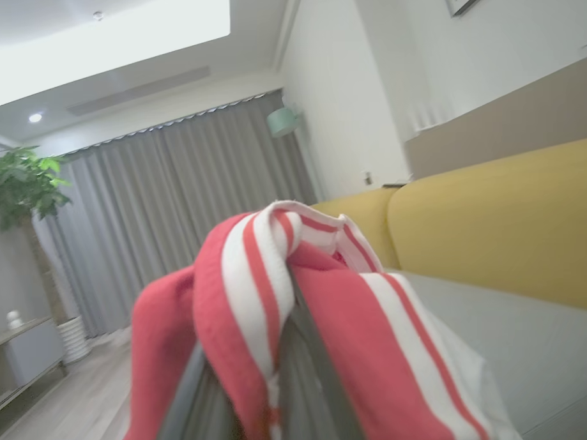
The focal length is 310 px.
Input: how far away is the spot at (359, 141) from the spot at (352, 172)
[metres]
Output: approximately 0.31 m
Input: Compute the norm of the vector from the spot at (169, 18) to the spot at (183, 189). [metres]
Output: approximately 1.61 m
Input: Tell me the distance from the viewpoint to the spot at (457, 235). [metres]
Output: approximately 1.12 m
